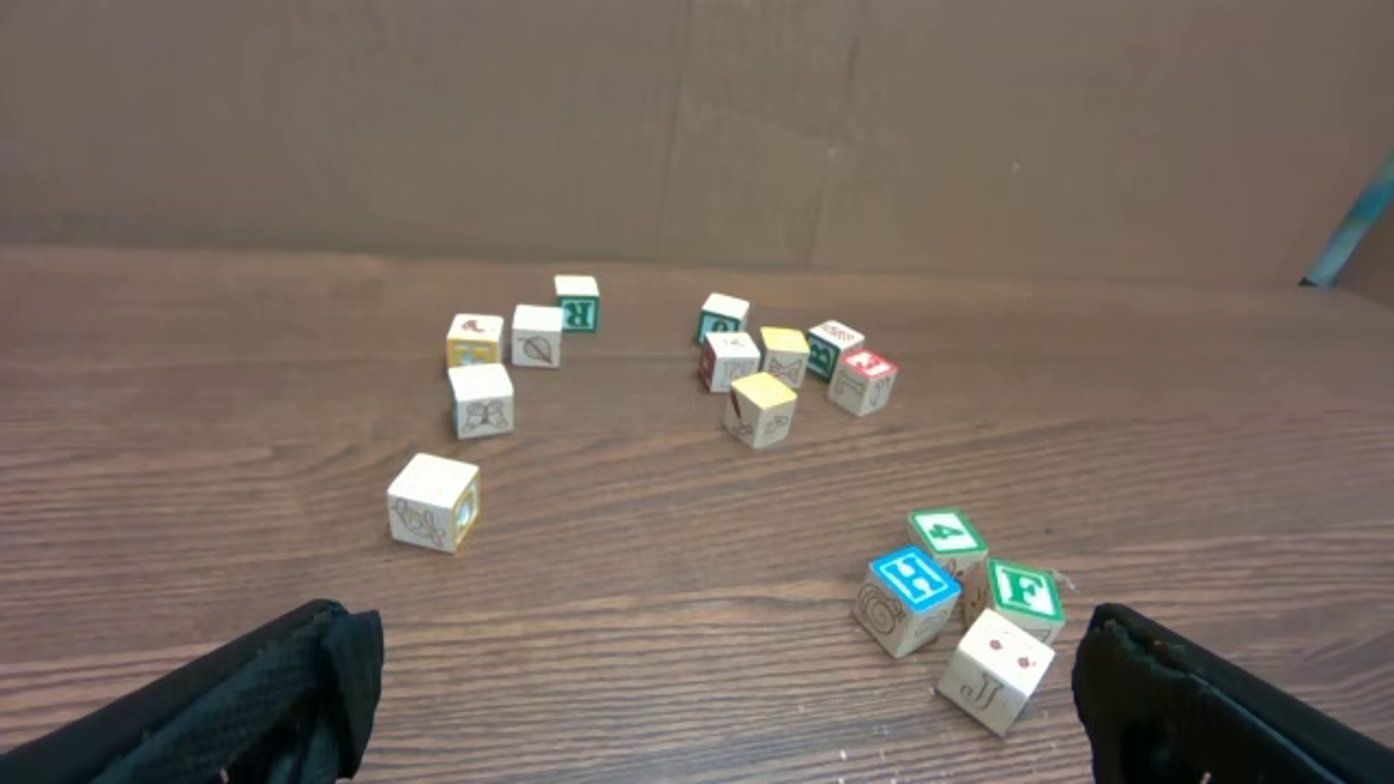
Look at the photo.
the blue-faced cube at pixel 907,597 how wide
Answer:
4.1 centimeters
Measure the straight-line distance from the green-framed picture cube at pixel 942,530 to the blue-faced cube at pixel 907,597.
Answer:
5.3 centimeters
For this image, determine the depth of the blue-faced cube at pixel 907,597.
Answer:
29.7 centimeters
